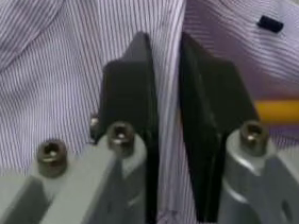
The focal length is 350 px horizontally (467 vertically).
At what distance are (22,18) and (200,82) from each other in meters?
0.104

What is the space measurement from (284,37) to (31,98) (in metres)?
0.131

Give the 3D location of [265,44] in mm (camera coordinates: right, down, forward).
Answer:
(57, -25, 172)

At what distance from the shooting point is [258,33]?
171mm

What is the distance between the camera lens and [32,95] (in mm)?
178

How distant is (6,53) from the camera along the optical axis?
0.174m

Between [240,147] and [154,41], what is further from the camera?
[154,41]

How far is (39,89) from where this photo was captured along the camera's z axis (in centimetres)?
17.7

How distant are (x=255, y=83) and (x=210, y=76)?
7.3 cm

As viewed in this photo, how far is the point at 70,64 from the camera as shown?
0.565ft

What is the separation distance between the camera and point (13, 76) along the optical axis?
0.581ft

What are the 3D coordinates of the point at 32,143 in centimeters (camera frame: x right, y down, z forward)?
(-6.1, 1.2, 18.0)

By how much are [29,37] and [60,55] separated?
0.018 metres

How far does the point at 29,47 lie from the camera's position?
0.570 feet

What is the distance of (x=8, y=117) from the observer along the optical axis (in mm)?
181

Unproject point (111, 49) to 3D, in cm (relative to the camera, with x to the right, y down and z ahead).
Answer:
(-1.6, -2.0, 14.5)

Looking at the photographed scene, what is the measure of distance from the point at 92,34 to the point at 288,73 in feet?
0.319

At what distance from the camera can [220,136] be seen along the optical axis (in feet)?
0.315

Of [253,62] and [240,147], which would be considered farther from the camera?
[253,62]

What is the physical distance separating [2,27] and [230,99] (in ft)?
0.399
